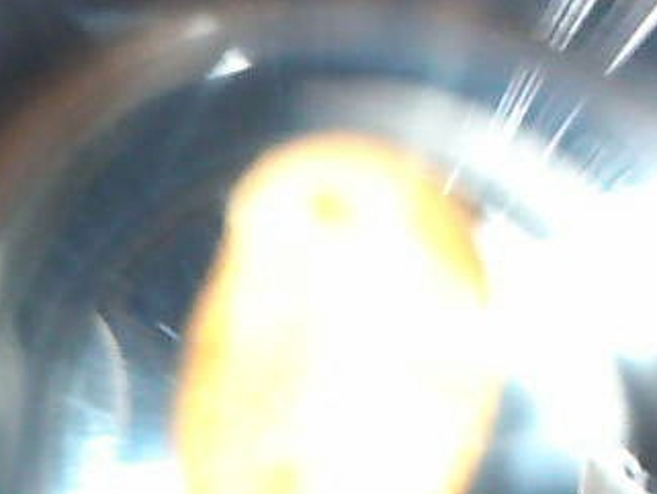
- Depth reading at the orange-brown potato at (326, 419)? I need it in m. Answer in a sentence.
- The camera is separated from the orange-brown potato at (326, 419) by 0.155 metres.
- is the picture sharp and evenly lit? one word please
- no
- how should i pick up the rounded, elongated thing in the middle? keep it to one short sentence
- grip it gently around its sides so it doesn't roll or slip.
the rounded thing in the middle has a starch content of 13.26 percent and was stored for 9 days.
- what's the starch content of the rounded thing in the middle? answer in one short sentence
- its starch content is 13.26 percent.
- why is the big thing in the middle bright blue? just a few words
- it's not blue, it's yellowy-orange
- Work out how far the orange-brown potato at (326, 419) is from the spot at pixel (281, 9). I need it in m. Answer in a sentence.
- A straight line from the orange-brown potato at (326, 419) to the spot at pixel (281, 9) would be 0.100 metres long.
